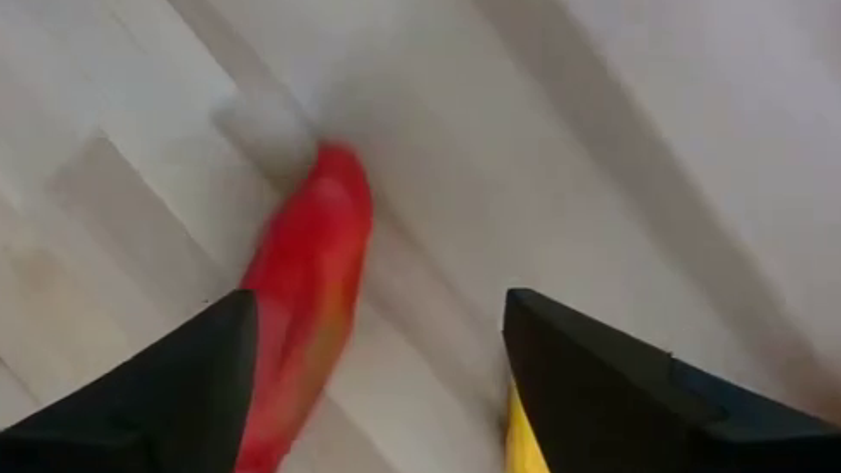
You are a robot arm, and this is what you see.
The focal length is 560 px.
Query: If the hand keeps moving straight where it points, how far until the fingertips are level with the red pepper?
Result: Estimated 1.6 in.
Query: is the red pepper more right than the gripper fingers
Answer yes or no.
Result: No
